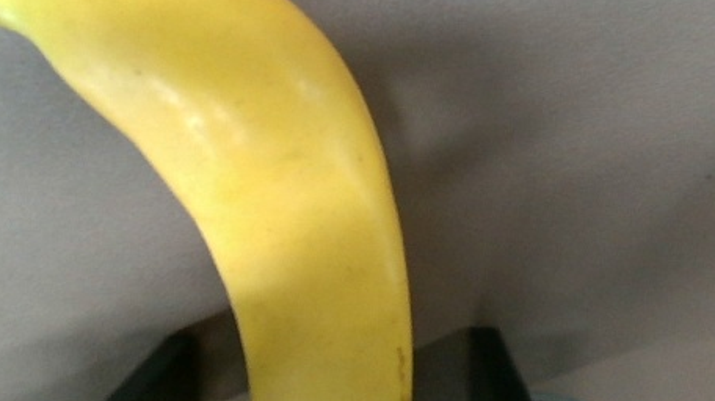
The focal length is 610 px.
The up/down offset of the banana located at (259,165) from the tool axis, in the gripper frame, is 6.0 centimetres up.
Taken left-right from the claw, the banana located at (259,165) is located 0.9 centimetres to the left.
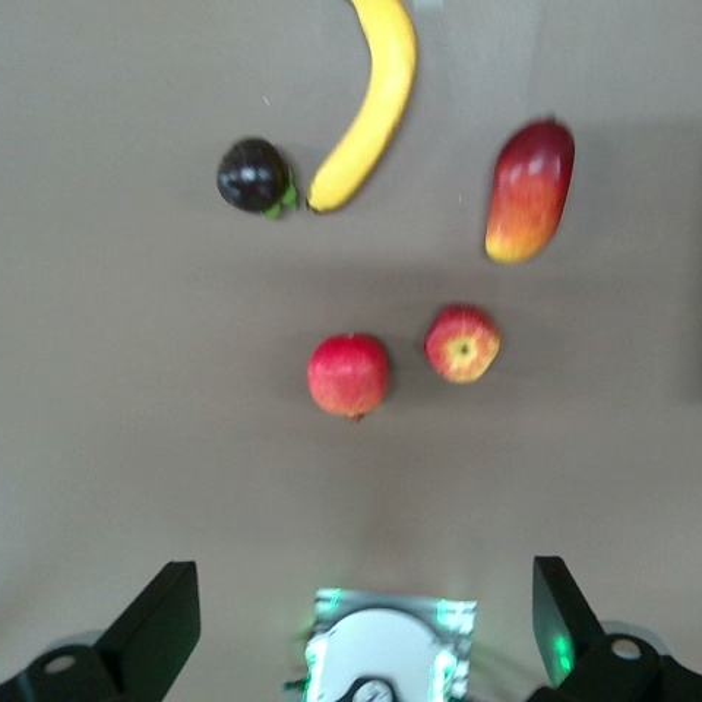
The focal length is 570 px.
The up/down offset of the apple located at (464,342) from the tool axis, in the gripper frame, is 4.5 centimetres up.
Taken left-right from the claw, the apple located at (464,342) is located 6.2 centimetres to the right.
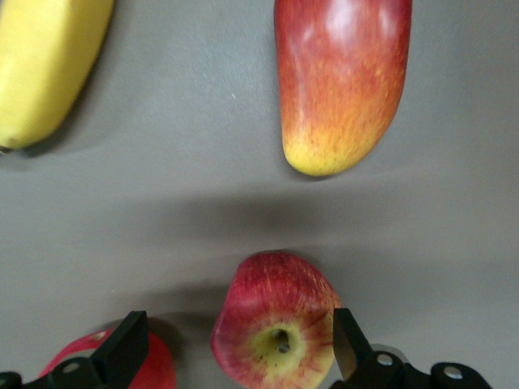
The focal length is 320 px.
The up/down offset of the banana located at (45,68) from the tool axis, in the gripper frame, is 12.7 centimetres up.
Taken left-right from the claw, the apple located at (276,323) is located 1.7 centimetres to the right.
